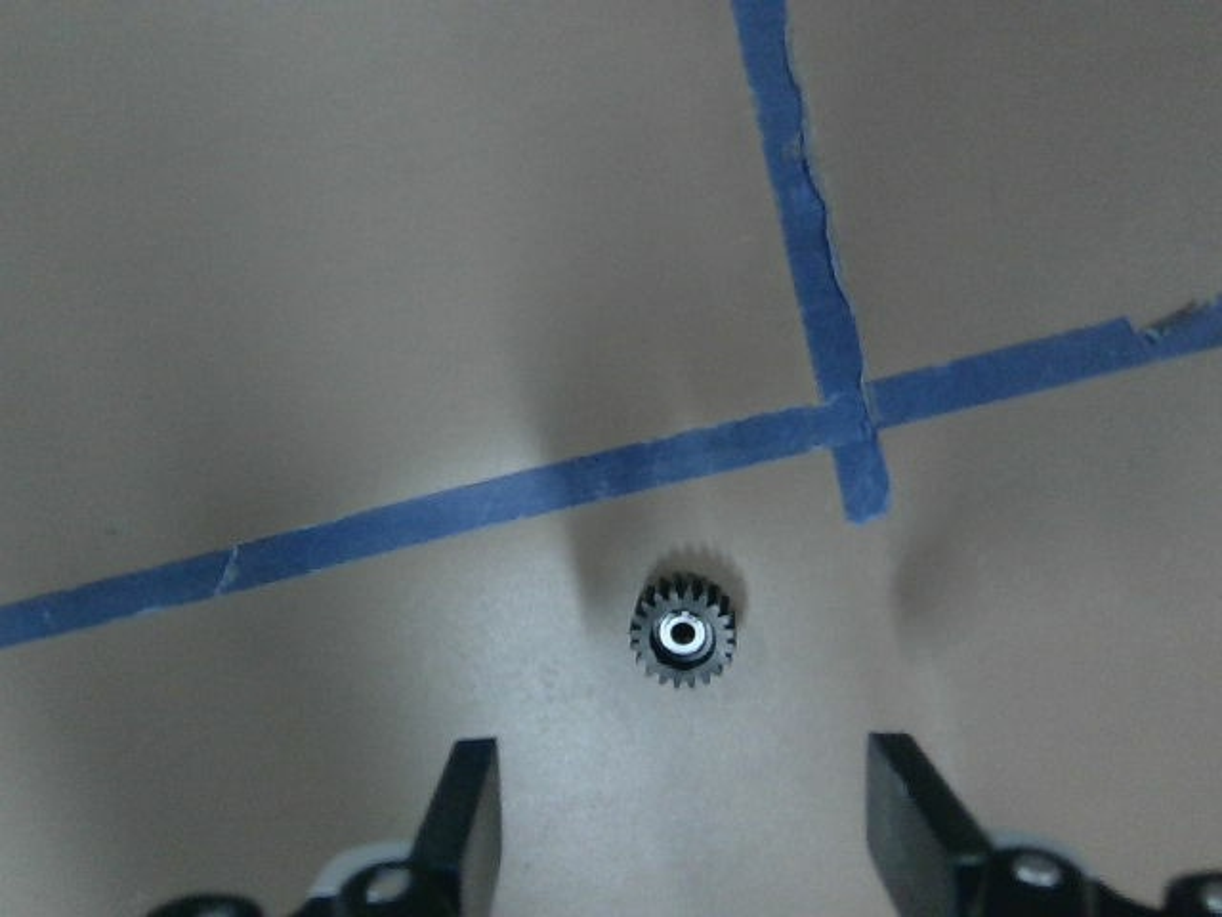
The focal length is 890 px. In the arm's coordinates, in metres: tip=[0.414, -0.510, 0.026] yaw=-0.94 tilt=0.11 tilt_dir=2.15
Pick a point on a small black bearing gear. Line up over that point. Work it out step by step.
Small black bearing gear: at (684, 640)
Going straight down, the gripper lands at: (687, 706)
Error right in the picture ~ 0.000 m
Error up in the picture ~ 0.016 m
Picture right, in the arm's axes = (cos(yaw), sin(yaw)) = (cos(-0.94), sin(-0.94)) = (0.590, -0.808)
Picture up, in the arm's axes = (-sin(yaw), cos(yaw)) = (0.808, 0.590)
Move = error right * picture right + error up * picture up = 0.000 * (0.590, -0.808) + 0.016 * (0.808, 0.590) = (0.013, 0.009) m
New position = tip + move = (0.414, -0.510) + (0.013, 0.009) = (0.427, -0.501) m
Distance to move = sqrt(0.013**2 + 0.009**2) = 0.016 m
Lined up already (within 0.02 m)? 0.016 < 0.02, so yes
